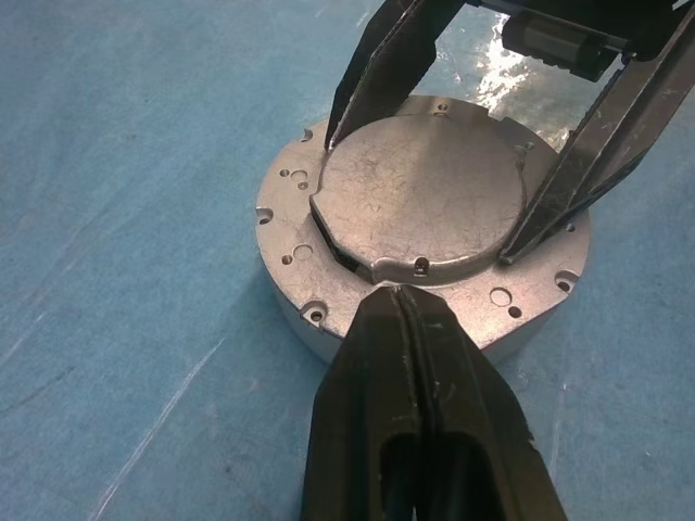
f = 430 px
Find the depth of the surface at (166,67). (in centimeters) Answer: 21.1 cm
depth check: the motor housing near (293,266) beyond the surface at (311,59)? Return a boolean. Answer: false
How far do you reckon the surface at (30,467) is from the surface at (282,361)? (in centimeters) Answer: 7.5 cm
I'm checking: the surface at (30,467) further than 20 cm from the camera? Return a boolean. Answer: false
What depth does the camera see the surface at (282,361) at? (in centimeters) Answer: 13.3 cm
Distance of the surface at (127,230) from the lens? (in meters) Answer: 0.159 m
